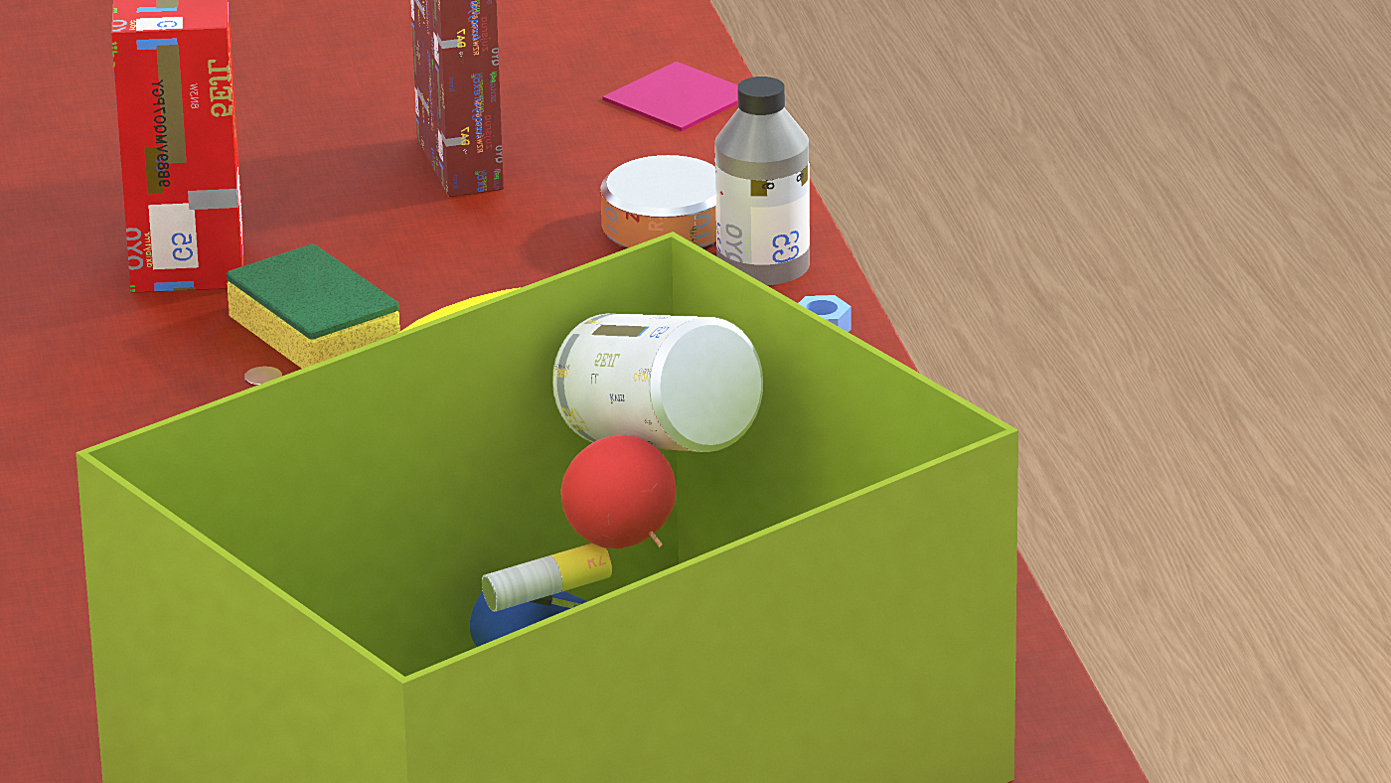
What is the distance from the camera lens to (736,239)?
355.1cm

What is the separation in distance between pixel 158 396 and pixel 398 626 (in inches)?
15.08

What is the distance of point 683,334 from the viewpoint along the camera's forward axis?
118.90 inches

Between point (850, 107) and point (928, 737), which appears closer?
point (928, 737)

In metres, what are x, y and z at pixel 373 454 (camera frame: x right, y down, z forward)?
(-0.178, 0.035, 3.063)

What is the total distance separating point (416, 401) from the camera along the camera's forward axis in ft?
10.067

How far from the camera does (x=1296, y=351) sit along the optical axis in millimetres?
4984

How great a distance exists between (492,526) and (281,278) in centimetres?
42.4

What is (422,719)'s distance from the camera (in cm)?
274.5

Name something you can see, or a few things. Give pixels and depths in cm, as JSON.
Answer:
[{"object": "coin", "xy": [261, 375], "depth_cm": 346.3}, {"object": "bottle", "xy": [763, 186], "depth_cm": 352.7}]

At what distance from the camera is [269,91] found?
12.550 feet

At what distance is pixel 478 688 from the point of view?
108.69 inches

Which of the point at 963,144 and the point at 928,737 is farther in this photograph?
the point at 963,144

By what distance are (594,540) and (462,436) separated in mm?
114

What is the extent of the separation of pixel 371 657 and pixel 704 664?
0.649 ft

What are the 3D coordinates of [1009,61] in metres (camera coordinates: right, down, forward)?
(0.314, -0.329, 5.524)

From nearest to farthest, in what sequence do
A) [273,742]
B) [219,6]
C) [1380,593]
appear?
[273,742]
[219,6]
[1380,593]

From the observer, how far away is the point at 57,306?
3552 millimetres
